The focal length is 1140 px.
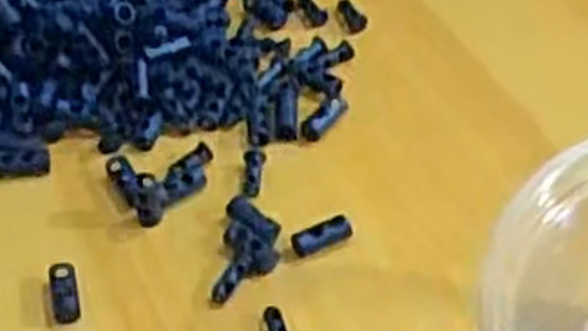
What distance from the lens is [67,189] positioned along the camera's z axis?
0.37m

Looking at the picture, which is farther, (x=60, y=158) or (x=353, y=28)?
(x=353, y=28)

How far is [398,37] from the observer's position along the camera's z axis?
0.42 meters

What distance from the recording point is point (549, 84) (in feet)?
1.32

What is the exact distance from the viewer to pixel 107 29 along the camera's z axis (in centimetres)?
38.9

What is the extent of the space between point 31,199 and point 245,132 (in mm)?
74

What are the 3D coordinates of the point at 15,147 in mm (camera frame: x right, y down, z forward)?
(-93, -6, 375)

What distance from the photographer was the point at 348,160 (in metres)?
0.38

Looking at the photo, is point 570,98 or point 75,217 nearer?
point 75,217

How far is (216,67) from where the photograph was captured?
396 mm

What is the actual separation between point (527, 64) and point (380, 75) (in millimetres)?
53

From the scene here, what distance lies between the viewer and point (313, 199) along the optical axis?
36.6cm

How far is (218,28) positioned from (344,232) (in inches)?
3.97

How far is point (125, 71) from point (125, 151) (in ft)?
0.10

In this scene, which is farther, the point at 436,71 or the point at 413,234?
the point at 436,71

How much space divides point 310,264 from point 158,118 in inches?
3.03

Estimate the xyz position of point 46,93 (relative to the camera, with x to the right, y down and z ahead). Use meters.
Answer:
(-0.084, -0.025, 0.383)

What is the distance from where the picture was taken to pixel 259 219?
357mm

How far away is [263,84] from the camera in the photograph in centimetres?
39.7

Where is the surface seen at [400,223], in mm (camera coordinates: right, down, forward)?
(33, 18, 361)

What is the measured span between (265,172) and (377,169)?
0.121ft
